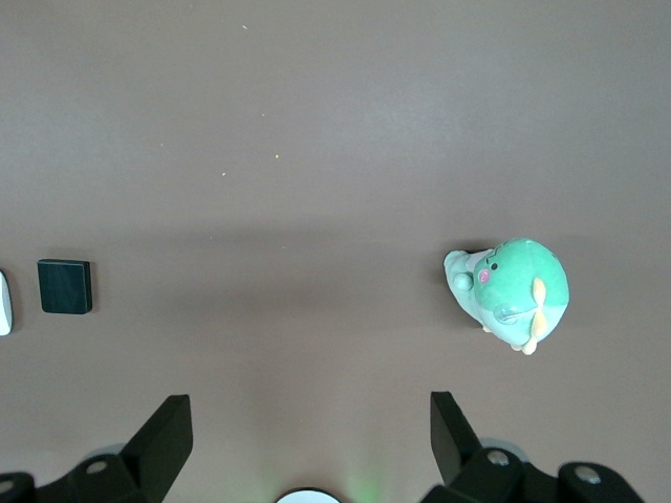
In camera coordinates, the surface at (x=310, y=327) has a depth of 640 mm.
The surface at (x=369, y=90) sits 565 mm from the camera.
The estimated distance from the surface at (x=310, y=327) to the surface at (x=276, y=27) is 437 mm.
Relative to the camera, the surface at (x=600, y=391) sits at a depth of 649 mm.
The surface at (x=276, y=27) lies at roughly 552 mm from the camera.
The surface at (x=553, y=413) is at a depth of 659 mm.
